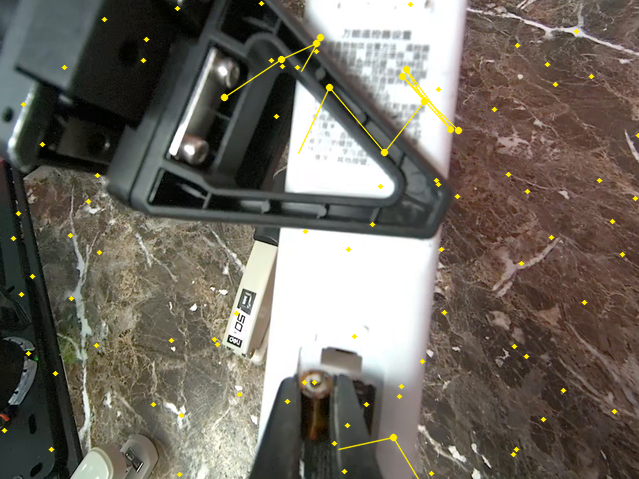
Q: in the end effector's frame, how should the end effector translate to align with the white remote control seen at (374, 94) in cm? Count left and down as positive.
(-2.0, -7.1)
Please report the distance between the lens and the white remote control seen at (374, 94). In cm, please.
9.7
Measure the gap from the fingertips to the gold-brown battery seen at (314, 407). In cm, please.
1.5
